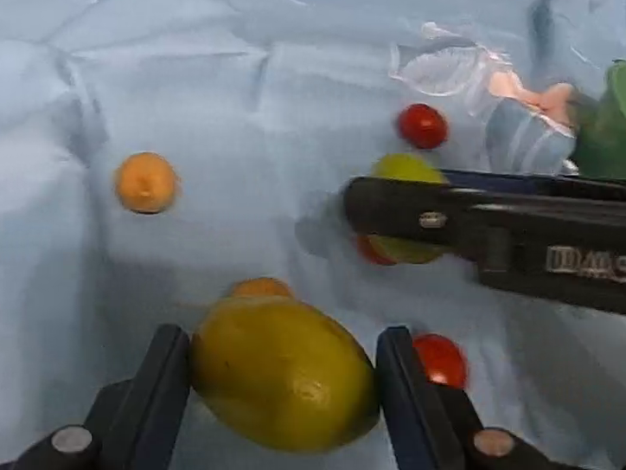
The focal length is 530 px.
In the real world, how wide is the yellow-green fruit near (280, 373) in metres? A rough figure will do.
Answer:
0.04 meters
